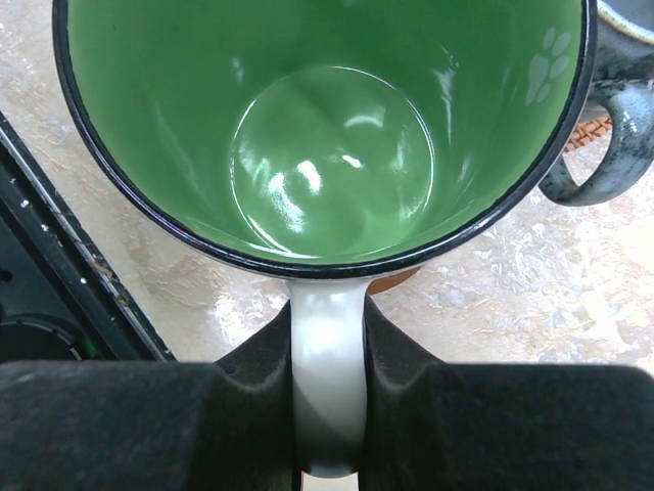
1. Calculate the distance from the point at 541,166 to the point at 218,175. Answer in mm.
about 110 mm
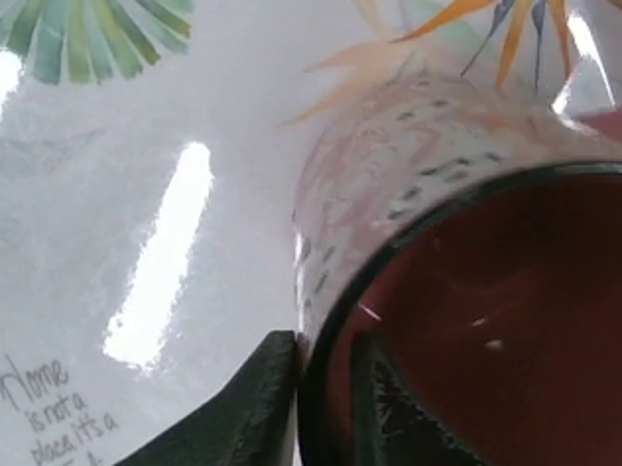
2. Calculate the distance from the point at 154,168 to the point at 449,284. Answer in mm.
about 93 mm
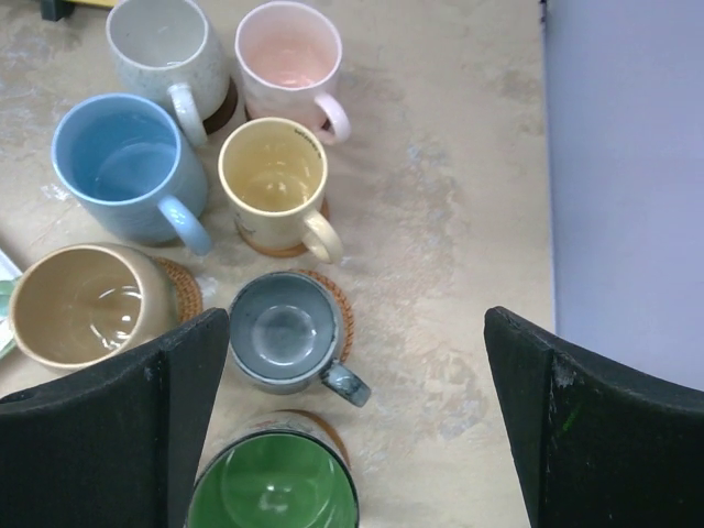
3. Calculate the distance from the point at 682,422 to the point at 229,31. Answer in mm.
about 520 mm
